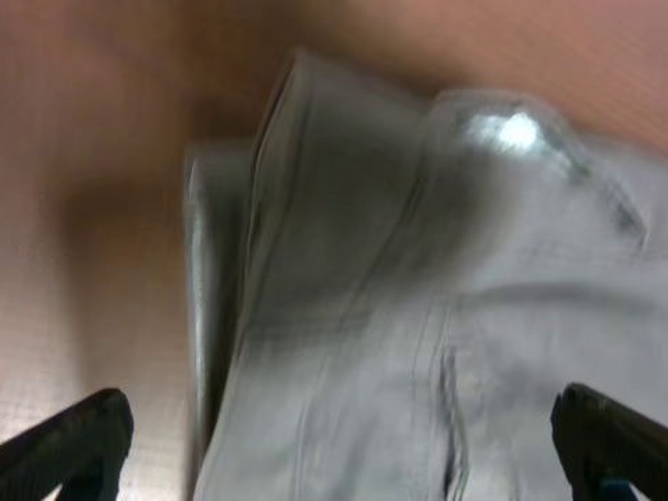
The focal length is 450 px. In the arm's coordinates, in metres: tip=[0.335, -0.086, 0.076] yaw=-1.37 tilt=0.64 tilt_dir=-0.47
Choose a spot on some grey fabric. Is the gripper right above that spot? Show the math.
Grey fabric: at (483, 258)
Going straight down, the gripper lands at: (245, 343)
Offset right in the picture ≈ 0.115 m
Offset up in the picture ≈ 0.035 m
Picture right, in the arm's axes = (cos(yaw), sin(yaw)) = (cos(-1.37), sin(-1.37)) = (0.199, -0.980)
Picture up, in the arm's axes = (-sin(yaw), cos(yaw)) = (0.980, 0.199)
Move = offset right × picture right + offset up × picture up = 0.115 × (0.199, -0.980) + 0.035 × (0.980, 0.199) = (0.057, -0.106) m
Target = tip + move = (0.335, -0.086) + (0.057, -0.106) = (0.392, -0.192) m
Length of the move = √(0.057² + (-0.106)²) = 0.120 m
Lined up (within 0.02 m)? 0.120 ≥ 0.02, so no
